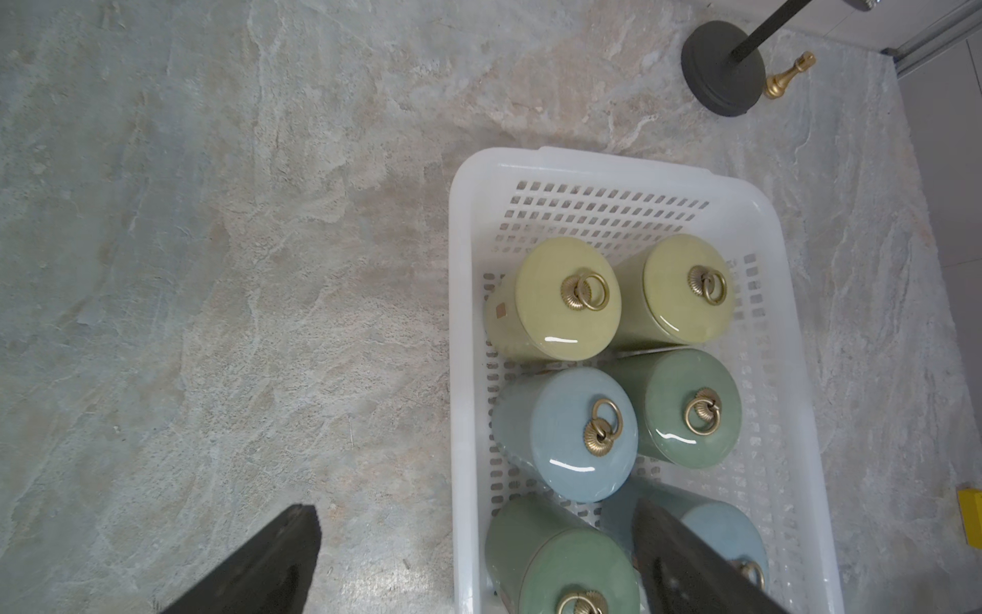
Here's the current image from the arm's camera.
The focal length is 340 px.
how far should the hand go to the side and up or down to be in front of the basket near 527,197
In cm, please. -> Right 3.4 centimeters; up 4.9 centimeters
Report fingertip-to-grey-blue tea canister near 564,423 range. In cm, please. -> About 12.9 centimeters
Should the TCP slide left or right to align with the green canister near 680,387? -> Right
After a 9 centimeters push forward along its pointing axis, is the end effector still shy of the basket? Return a boolean. -> True
